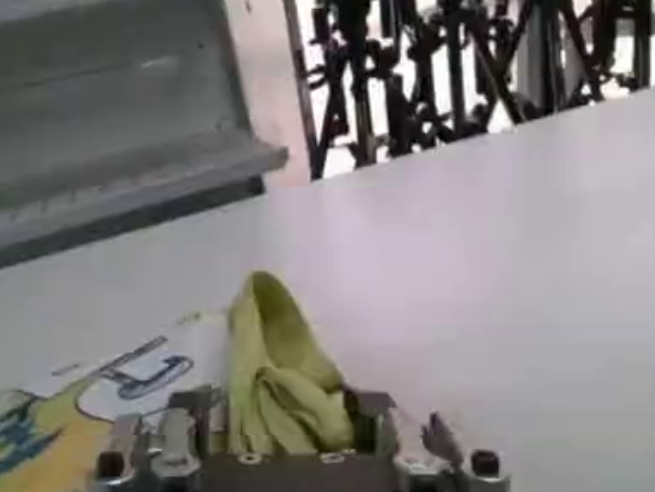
What distance separates the spot at (375, 6) from the camera? [centimetres] Answer in JSON.

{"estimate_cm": 123.3}

distance from camera to the spot at (607, 365)? [centimetres] Answer in JSON.

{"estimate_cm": 28.7}

Estimate how far from the lens the spot at (121, 384) is. [centimetres] Answer in JSON.

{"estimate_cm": 29.4}

Which one is more distant from the lens: the spot at (329, 128) or the spot at (607, 119)? Answer in JSON.

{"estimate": "spot at (329, 128)"}

I want to know how far the spot at (121, 384) is from the spot at (607, 119). [centimetres] Answer in JSON.

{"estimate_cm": 61.8}

The spot at (435, 258) farther than the spot at (494, 424) by? [centimetres] Answer in JSON.

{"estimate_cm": 15.4}

